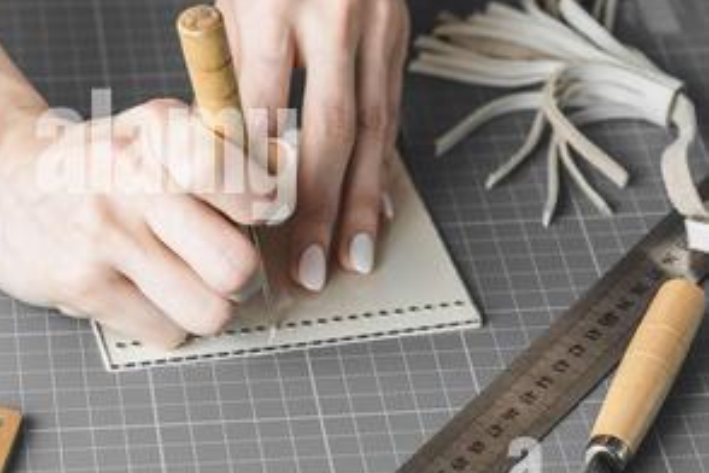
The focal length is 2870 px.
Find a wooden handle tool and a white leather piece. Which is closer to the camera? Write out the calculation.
Wooden handle tool: pixel (220, 104), depth ≈ 98.0 cm
White leather piece: pixel (341, 305), depth ≈ 108.2 cm
Comparison: 98.0 < 108.2
Closer: wooden handle tool
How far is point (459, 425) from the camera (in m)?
1.037
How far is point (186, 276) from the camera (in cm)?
103.6
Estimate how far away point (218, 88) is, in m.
0.970
